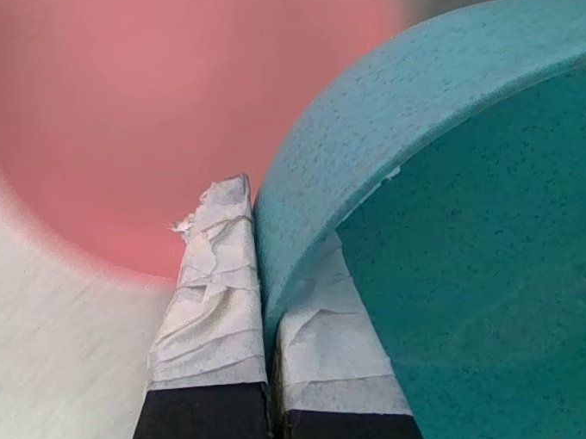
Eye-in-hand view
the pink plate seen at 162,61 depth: 26.2 cm
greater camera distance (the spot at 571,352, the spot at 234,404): The spot at 571,352
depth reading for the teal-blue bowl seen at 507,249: 18.0 cm
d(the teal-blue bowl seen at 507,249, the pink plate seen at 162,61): 17.2 cm
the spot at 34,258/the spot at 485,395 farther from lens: The spot at 34,258
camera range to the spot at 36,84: 26.1 cm
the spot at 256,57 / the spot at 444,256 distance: 13.6 cm
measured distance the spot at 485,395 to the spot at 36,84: 23.5 cm
